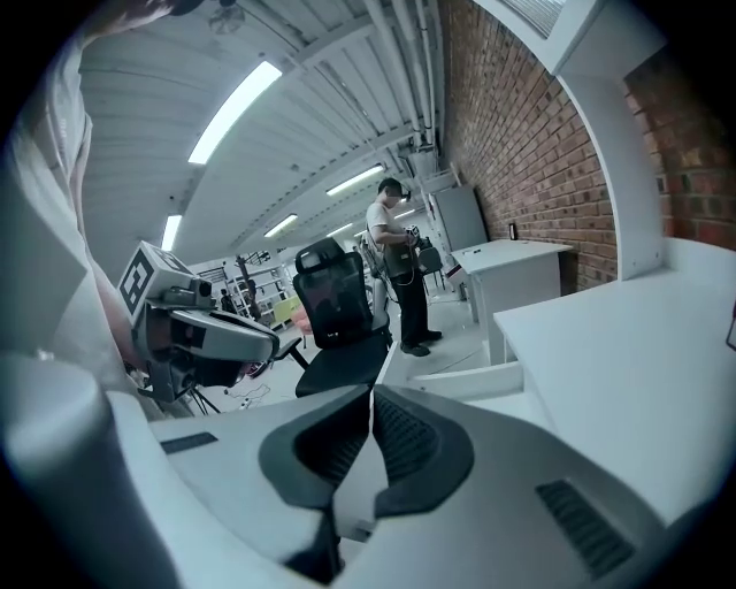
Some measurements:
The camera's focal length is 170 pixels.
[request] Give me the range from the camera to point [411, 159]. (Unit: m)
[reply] 2.9
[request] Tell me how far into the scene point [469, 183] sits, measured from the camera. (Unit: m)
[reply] 2.0
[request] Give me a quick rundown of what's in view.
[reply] It's a fisheye view of an indoor workspace with white desks, a brick wall and strip lights on the ceiling. A person stands near a desk wearing something on their head, with an office chair closer to the camera. The gripper's jaws are at the bottom, and another device with a black-and-white marker is on the left.
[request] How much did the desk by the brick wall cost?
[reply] Can't tell from a photo.
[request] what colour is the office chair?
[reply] The office chair is black.
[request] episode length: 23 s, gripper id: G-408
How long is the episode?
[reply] The episode is 23 s long.
